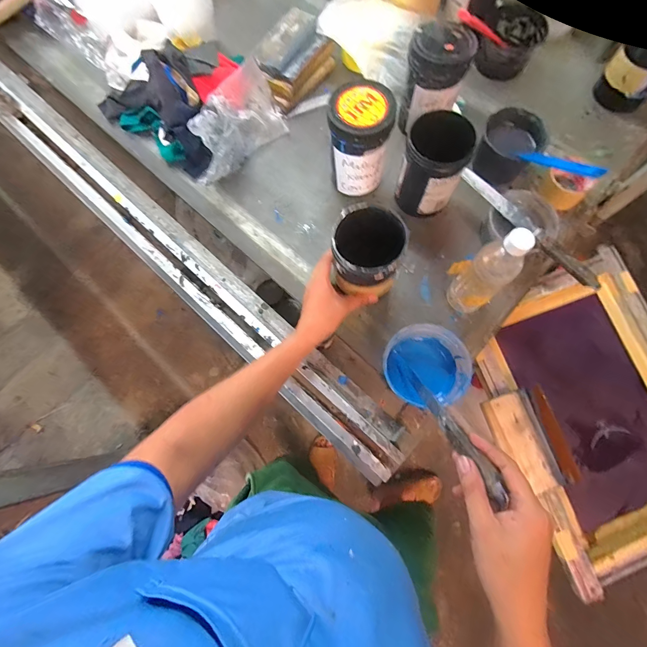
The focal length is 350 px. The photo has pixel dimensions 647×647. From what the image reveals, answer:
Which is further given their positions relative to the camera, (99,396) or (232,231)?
(99,396)

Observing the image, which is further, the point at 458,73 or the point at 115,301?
the point at 115,301

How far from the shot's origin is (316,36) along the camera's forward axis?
68.4 centimetres

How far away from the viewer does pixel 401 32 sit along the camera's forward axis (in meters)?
0.658

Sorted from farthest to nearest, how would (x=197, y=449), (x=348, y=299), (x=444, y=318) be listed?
(x=444, y=318) > (x=348, y=299) > (x=197, y=449)

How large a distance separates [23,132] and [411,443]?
141.1 centimetres

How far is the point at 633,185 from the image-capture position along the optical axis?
0.613m

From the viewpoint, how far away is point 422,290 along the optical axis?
631mm

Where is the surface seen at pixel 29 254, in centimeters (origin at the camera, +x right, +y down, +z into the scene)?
(-136.3, -31.9, 161.9)

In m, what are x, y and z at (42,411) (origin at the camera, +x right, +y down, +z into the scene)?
(-1.167, 0.365, 1.458)

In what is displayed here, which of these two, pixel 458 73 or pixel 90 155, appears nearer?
pixel 458 73

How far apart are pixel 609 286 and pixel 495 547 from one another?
654mm

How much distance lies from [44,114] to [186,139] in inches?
14.87

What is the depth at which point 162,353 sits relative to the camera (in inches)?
63.66

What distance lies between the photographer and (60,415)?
1.471m

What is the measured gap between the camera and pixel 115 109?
0.738 metres

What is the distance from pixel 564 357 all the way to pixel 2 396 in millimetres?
1949

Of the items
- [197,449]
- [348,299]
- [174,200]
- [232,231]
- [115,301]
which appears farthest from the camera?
[115,301]

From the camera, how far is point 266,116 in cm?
70.1

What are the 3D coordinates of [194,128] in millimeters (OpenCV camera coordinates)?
(-232, -353, 625)

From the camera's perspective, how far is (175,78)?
670 millimetres

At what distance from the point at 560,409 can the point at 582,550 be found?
0.244 m

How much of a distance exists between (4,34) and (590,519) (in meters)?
1.630
